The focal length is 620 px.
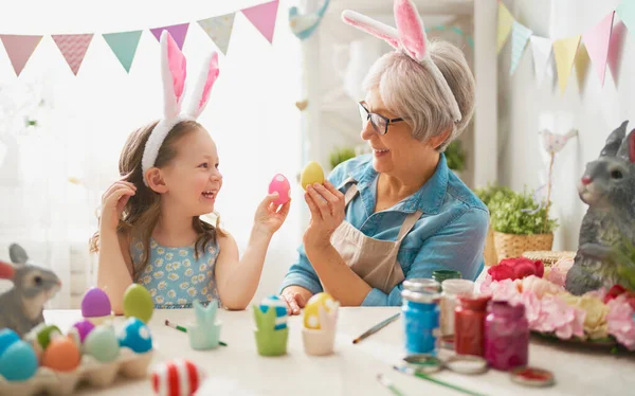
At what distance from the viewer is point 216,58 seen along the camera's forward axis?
1539 mm

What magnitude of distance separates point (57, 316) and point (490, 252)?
1869mm

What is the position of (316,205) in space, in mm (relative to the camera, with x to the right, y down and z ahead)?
(-1, 20, 1575)

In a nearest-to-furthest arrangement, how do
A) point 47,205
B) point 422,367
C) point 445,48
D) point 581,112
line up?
point 422,367 < point 445,48 < point 581,112 < point 47,205

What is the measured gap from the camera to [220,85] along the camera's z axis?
2863mm

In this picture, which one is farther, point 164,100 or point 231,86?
point 231,86

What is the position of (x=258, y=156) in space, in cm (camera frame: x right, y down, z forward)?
(-27, -19, 291)

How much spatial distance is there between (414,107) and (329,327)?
29.2 inches

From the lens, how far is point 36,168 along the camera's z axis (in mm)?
2787

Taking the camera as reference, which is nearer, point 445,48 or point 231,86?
point 445,48

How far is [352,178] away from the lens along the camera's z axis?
74.4 inches

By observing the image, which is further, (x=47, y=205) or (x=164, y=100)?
(x=47, y=205)

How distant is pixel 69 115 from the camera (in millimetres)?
2791

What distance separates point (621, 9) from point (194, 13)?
1761 millimetres

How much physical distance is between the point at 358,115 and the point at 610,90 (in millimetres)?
1258

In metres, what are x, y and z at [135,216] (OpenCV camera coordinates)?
(-0.47, 0.05, 1.61)

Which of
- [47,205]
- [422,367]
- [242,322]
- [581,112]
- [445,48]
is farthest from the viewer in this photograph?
[47,205]

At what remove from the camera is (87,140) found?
2795 millimetres

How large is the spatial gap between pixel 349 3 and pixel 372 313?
1933mm

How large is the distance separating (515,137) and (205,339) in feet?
7.46

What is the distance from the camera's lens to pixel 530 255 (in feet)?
7.29

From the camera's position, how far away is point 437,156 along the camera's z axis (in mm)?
1779

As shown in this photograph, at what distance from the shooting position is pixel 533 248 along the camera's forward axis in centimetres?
246
